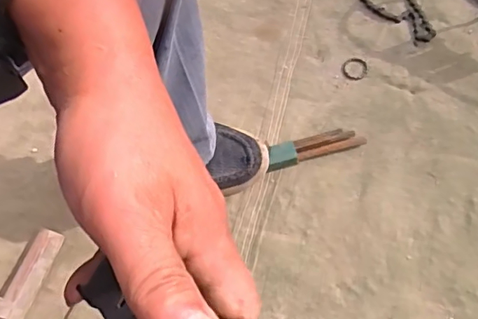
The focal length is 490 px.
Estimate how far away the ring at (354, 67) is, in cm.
73.0
